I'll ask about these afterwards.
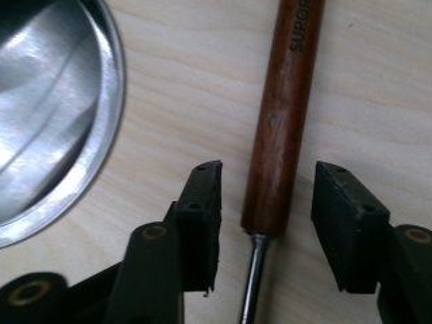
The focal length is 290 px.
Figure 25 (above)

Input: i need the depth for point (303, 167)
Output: ~11.8cm
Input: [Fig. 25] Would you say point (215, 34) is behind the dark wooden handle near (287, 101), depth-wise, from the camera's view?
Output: yes
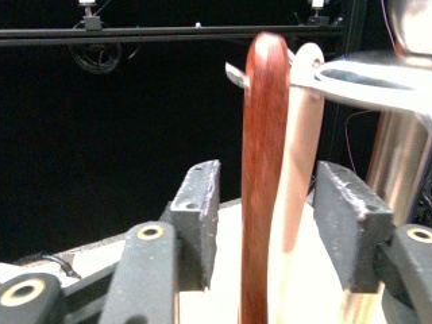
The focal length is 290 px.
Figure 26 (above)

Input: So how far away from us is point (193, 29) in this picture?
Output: ~99.4cm
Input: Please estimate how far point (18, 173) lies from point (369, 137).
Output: ~144.5cm
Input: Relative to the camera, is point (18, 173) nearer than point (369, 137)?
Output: yes
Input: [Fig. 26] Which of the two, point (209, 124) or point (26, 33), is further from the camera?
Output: point (209, 124)
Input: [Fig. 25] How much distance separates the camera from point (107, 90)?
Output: ~13.1cm
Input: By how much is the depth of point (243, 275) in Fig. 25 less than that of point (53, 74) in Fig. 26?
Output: 82.9cm
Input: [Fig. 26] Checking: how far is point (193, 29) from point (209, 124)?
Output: ~38.5cm
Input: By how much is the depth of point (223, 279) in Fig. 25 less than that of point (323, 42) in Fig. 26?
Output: 116.5cm
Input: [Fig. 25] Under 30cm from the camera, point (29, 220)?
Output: yes
